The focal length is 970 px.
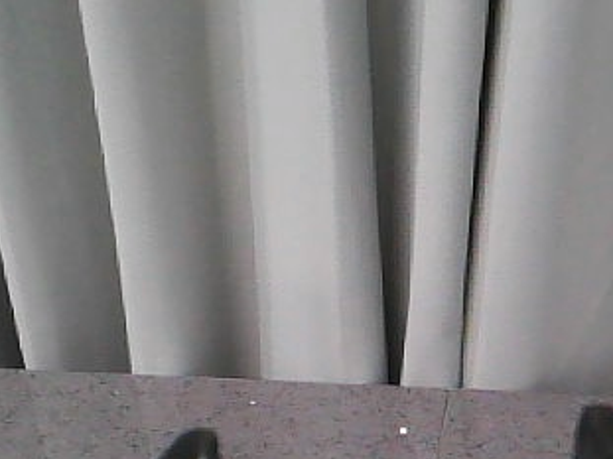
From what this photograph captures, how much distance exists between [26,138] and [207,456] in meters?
0.60

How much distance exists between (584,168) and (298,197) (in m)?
0.18

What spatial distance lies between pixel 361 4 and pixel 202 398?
29.0cm

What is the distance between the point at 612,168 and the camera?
605 mm

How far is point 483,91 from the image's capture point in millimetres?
590

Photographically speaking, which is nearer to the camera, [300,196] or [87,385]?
[300,196]

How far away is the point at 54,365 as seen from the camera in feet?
2.43

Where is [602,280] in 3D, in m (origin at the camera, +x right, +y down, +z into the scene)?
(0.199, 0.035, 0.642)

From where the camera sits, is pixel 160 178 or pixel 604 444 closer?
pixel 604 444

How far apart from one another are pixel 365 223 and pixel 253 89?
112mm

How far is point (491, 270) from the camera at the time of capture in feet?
2.03

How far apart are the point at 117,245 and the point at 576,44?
33.3cm

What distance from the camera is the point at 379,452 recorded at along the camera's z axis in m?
0.61

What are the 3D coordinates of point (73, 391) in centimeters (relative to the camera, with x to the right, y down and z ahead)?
(-16.2, 11.3, 69.8)

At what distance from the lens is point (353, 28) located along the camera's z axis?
1.896ft

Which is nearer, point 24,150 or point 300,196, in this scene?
point 300,196

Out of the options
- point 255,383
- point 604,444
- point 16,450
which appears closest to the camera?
point 604,444

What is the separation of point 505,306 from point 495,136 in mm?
117

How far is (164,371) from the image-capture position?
0.72 meters

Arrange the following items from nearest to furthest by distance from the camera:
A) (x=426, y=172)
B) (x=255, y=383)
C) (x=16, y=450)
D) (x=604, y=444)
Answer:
(x=604, y=444)
(x=426, y=172)
(x=16, y=450)
(x=255, y=383)

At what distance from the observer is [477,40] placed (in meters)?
0.56

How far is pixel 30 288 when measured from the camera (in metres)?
0.71

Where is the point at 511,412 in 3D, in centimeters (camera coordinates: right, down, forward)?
(13.5, 12.1, 63.2)
